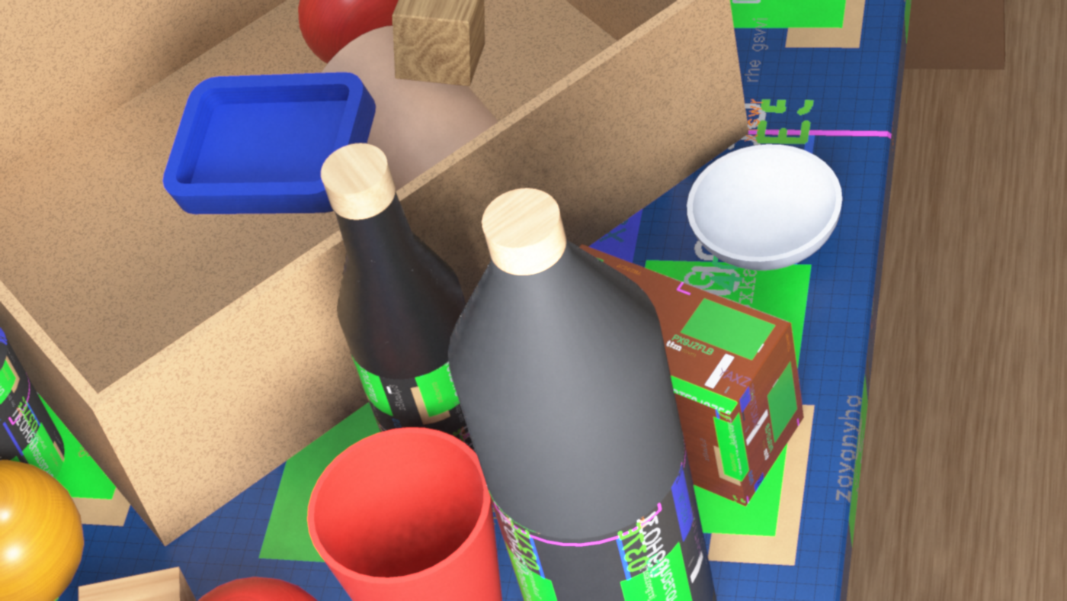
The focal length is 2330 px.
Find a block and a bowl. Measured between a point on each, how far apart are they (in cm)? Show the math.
Block: at (438, 40), depth: about 124.5 cm
Bowl: at (764, 207), depth: about 128.0 cm
Gap in the image plane: about 19.8 cm
Depth gap = 128.0 - 124.5 = 3.5 cm
Total distance = sqrt(gap in the image plane^2 + depth gap^2) = sqrt(19.8^2 + 3.5^2) = 20.1 cm
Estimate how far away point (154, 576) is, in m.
1.143
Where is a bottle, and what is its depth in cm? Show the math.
Position in the image: (575, 419)
Opposite edges: (467, 425), (672, 383)
Span in pixels = sqrt((672 - 467)^2 + (425 - 383)^2) = 209 px
Physical span: about 8.5 cm
Depth = focal length * physical span / span in pixels = 2330 * 8.5 / 209 = 94.8 cm
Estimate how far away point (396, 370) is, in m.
1.098
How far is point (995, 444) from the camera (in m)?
2.101
